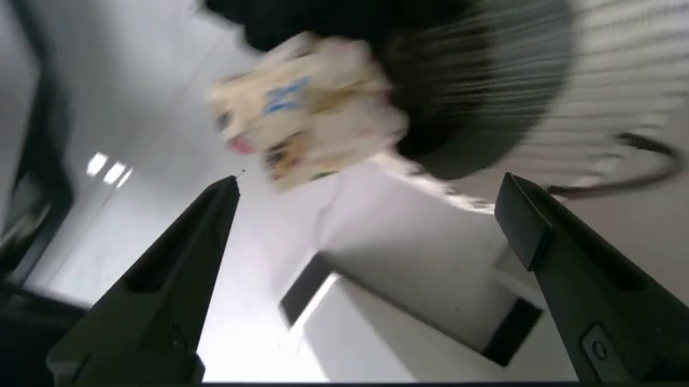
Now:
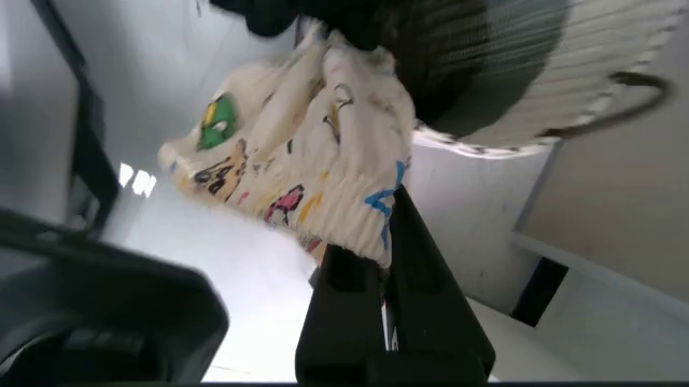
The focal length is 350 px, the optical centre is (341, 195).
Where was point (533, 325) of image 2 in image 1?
[504, 365]
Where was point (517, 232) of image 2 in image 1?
[497, 269]
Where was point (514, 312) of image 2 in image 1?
[485, 350]
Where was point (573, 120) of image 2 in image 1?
[574, 180]
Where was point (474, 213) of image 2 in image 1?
[456, 247]
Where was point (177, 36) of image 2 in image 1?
[164, 33]
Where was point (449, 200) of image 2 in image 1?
[432, 232]
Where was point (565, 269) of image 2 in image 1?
[539, 312]
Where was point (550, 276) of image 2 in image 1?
[525, 317]
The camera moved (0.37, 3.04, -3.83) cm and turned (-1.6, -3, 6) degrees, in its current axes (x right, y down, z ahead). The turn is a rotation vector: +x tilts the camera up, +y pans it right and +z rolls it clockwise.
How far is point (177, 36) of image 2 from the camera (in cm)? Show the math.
Match in image 1: (164, 33)
Lens distortion: small
Without the rotation = (164, 33) rotated by (1.6, 3, -6) degrees = (168, 44)
Shift in x = 168 - 177 = -9 px, too small to triangulate
Depth ≈ 60.4 cm
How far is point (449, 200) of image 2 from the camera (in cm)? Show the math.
Match in image 1: (432, 232)
Lens distortion: small
Without the rotation = (432, 232) rotated by (1.6, 3, -6) degrees = (455, 212)
Shift in y = 212 - 200 = 12 px
Pixels from centre = 212 - 195 = 17 px
Depth = (focal length × move down - pixels from centre × move ahead) / shift = (350 × 3.04 - 17 × (-3.83)) / 12 = (1064 - (-65.11)) / 12 = 1129.11 / 12 = 94.1 cm
